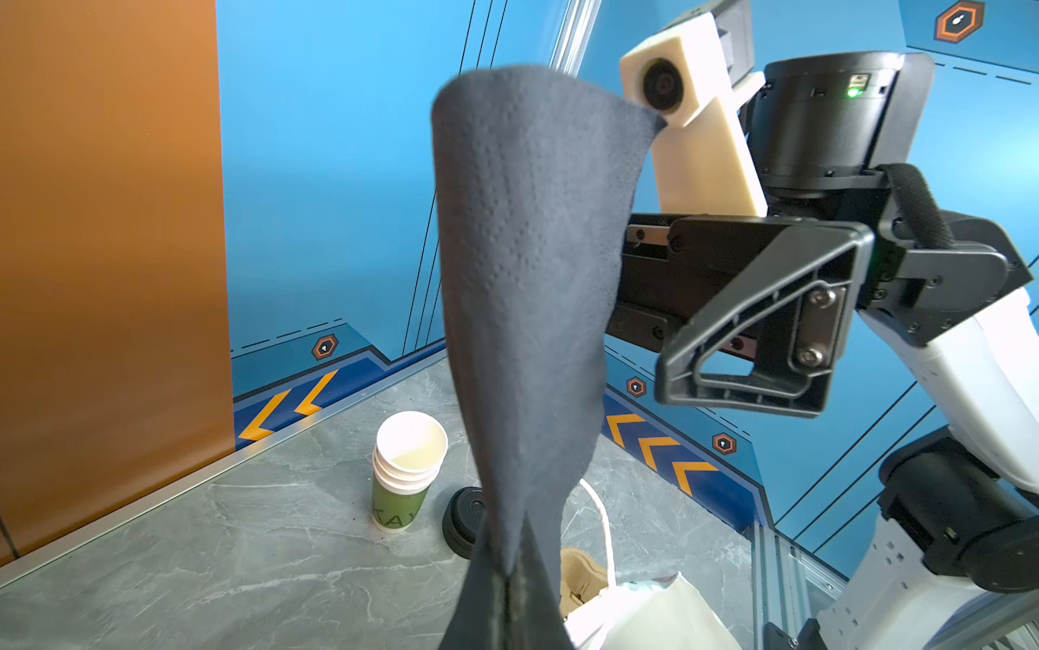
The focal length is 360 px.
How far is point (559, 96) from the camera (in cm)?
6.9
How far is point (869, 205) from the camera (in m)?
0.191
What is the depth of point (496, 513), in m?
0.078
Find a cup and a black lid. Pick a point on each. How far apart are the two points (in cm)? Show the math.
Cup: pixel (409, 452), depth ≈ 45.0 cm
Black lid: pixel (463, 515), depth ≈ 51.4 cm
Offset in the image plane ≈ 12.1 cm
Depth offset = 51.4 - 45.0 = 6.4 cm
Total distance = √(offset in the image plane² + depth offset²) = √(12.1² + 6.4²) = 13.7 cm
